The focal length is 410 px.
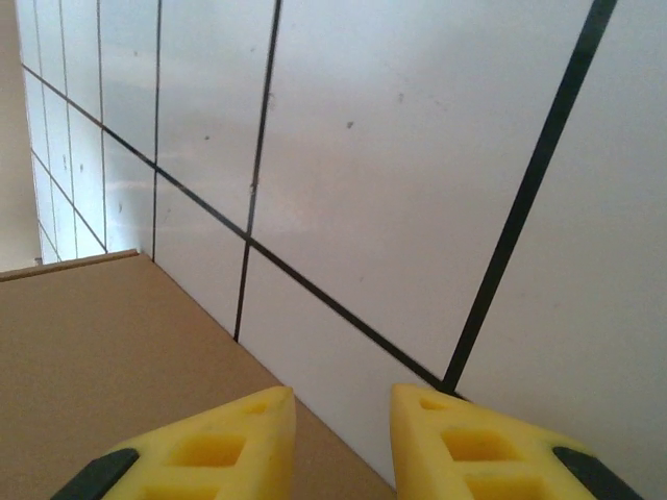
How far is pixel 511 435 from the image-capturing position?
0.066m

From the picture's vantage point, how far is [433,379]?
11.2cm

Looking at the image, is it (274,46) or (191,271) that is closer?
(274,46)

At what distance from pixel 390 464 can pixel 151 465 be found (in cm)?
9.0

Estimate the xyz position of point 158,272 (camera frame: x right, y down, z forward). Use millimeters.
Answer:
(-104, 11, 244)

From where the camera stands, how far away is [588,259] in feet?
0.263

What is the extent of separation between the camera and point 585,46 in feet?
0.247

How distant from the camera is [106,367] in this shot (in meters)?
0.171

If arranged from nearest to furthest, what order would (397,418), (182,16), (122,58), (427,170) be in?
(397,418) < (427,170) < (182,16) < (122,58)

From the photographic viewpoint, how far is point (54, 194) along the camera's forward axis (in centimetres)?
45.7

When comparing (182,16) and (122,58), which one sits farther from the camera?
(122,58)

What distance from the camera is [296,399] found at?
0.163 meters

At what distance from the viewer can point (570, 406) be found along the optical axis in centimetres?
8.7

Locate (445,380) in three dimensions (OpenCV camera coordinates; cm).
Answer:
(3.0, 3.4, 11.0)

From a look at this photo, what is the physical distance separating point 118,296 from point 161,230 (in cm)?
4.5

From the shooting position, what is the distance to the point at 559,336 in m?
0.086

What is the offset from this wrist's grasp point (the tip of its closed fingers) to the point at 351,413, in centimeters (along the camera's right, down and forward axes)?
(0.4, 2.0, 4.7)

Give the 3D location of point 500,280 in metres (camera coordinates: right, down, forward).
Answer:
(0.038, 0.006, 0.094)

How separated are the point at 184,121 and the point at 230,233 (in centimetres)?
6.3

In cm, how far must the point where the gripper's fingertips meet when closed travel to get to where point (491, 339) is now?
3.9

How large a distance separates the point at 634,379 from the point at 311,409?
0.358 ft

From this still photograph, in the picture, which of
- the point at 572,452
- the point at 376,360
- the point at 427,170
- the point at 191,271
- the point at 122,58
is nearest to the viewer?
the point at 572,452

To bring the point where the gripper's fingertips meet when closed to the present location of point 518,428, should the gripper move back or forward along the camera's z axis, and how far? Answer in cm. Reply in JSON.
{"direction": "back", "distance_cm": 2.5}

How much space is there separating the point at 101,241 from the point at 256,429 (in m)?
0.326

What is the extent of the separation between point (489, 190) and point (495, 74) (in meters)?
0.025

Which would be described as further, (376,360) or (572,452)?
(376,360)

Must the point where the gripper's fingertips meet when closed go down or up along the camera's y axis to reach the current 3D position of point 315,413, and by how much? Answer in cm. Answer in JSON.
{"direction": "down", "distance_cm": 2.6}
